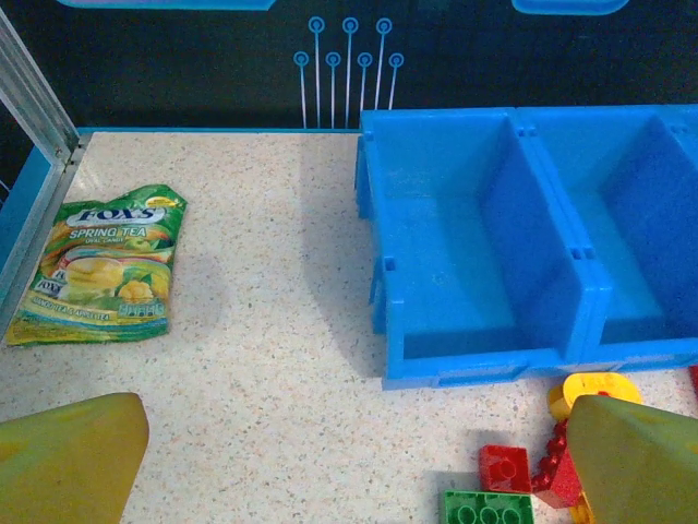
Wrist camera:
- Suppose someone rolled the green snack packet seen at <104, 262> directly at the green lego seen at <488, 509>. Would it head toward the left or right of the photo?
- right
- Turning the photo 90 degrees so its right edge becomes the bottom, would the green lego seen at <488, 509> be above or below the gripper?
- below
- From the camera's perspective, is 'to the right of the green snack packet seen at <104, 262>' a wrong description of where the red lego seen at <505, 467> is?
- no
